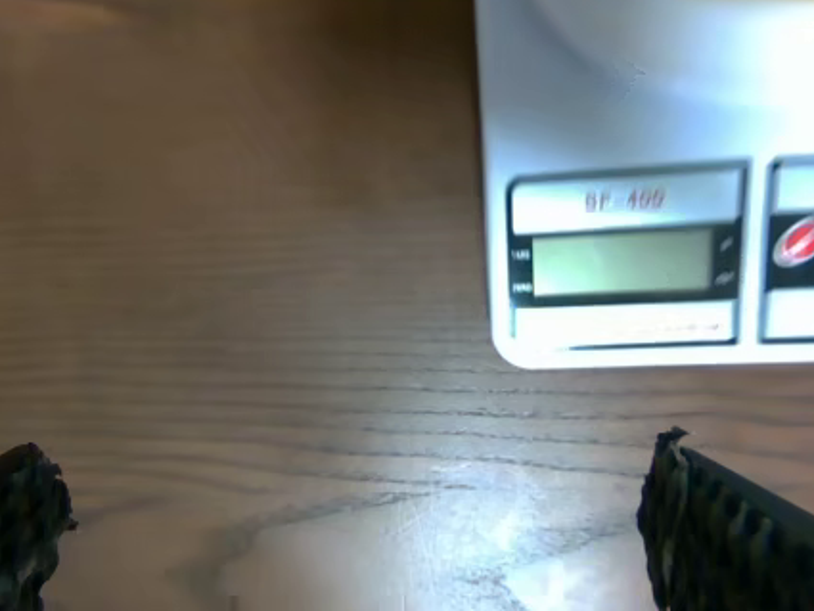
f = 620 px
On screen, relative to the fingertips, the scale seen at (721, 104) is higher.
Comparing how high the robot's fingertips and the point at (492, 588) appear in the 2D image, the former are higher.
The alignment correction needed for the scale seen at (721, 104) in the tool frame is 10.2 centimeters right and 3.8 centimeters up.
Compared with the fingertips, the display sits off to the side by 9.0 centimeters right.
